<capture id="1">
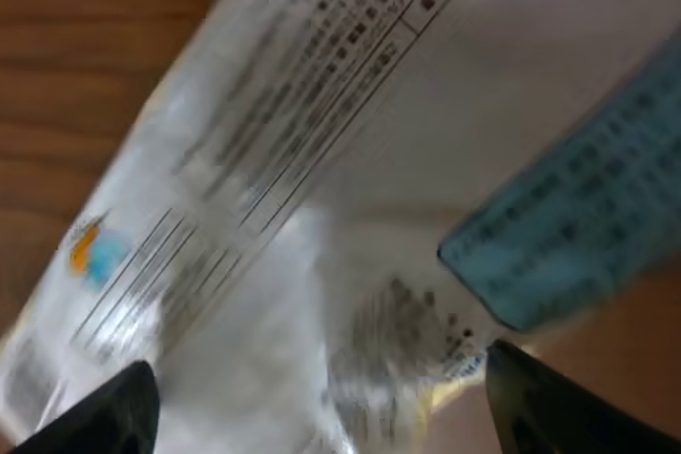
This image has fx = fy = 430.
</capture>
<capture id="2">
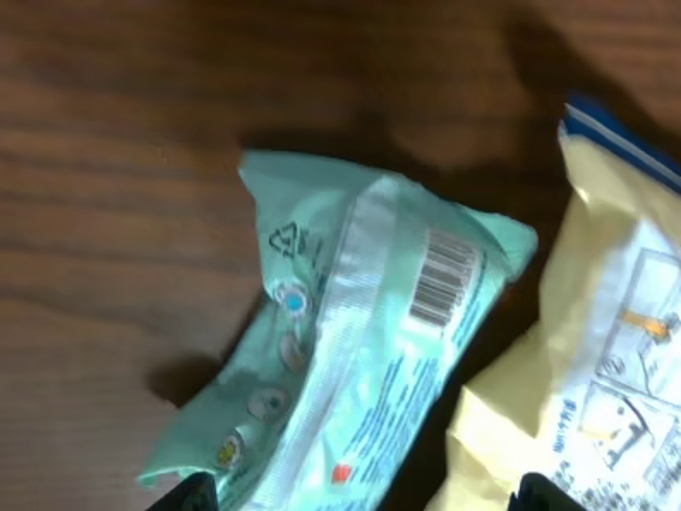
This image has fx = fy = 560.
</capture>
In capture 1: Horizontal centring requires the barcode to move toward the right.
